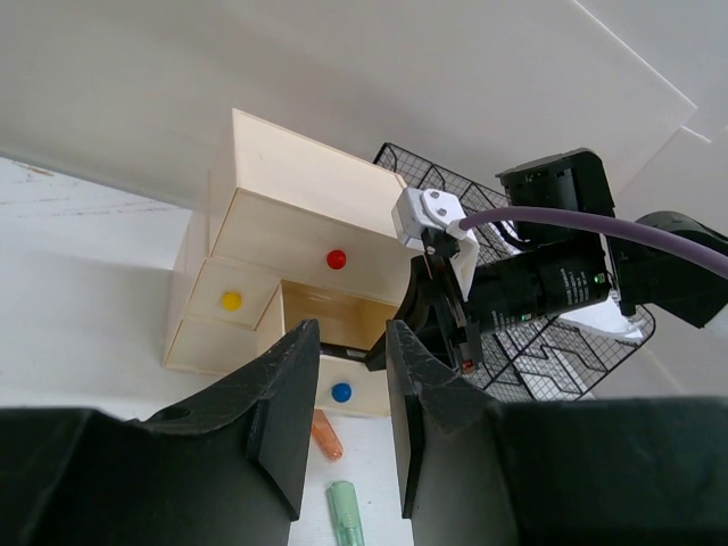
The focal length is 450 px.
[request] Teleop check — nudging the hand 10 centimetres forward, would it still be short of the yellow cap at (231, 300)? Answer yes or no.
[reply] yes
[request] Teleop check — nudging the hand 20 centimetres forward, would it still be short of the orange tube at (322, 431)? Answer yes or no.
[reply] no
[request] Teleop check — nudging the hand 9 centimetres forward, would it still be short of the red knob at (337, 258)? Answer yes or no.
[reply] yes
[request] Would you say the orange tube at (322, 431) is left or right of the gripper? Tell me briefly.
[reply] From what I can see, left.
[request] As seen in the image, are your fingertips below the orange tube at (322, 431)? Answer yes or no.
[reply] No.
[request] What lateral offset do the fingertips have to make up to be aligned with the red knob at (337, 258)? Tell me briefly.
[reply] Should be 2.2 centimetres left.
